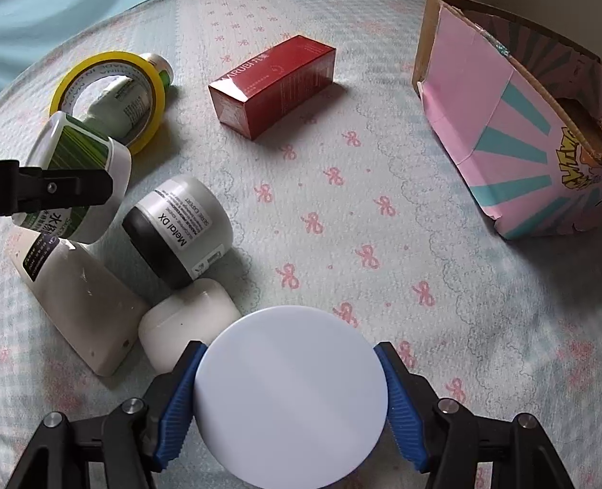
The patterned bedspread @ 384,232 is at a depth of 17.9cm.
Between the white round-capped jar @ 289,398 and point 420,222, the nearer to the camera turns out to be the white round-capped jar @ 289,398.
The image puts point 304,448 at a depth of 8.0cm.
